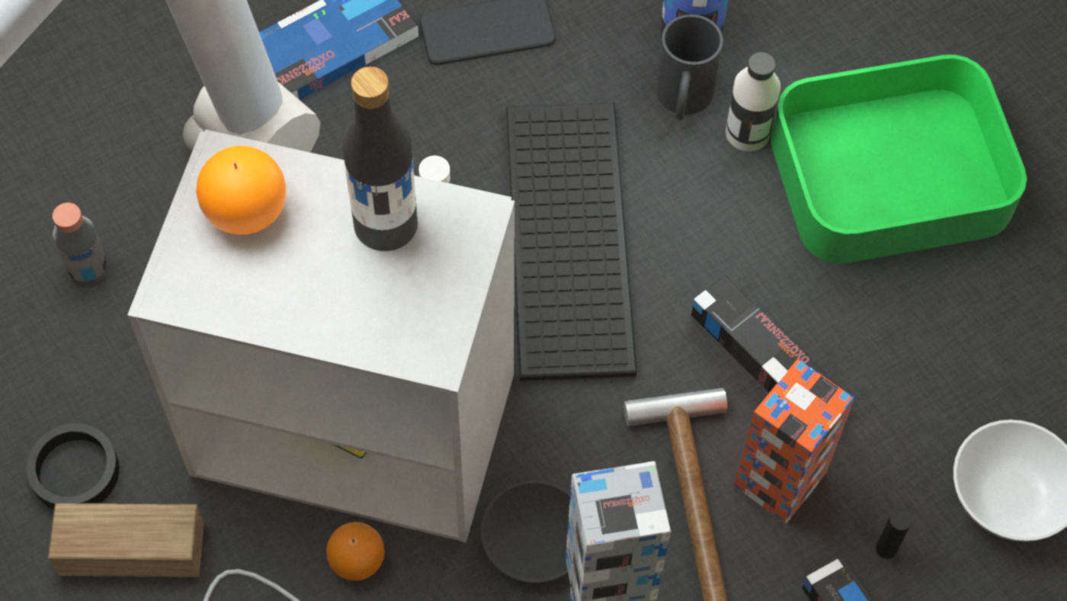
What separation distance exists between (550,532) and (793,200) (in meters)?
0.495

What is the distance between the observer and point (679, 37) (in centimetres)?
225.0

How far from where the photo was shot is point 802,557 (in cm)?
201.6

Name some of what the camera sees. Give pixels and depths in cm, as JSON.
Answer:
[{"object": "bottle", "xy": [79, 246], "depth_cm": 208.1}, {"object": "box", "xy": [334, 40], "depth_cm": 229.3}]

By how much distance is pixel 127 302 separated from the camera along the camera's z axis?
215.0cm

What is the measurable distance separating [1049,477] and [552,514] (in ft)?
1.767

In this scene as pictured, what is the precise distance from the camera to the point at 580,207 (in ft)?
7.202

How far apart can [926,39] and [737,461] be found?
0.620m

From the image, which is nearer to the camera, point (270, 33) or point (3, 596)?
point (3, 596)

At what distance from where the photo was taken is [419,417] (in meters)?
1.877

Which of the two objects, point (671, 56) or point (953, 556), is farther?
point (671, 56)

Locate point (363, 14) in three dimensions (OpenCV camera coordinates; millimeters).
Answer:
(-207, -349, 2312)

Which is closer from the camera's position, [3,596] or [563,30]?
[3,596]

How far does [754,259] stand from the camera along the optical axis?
86.03 inches

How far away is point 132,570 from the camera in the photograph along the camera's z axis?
1981 millimetres

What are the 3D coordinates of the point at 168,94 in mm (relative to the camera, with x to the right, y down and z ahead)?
(-438, -248, 2282)

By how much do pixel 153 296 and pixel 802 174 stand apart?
84.8 centimetres

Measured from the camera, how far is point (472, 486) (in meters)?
1.966
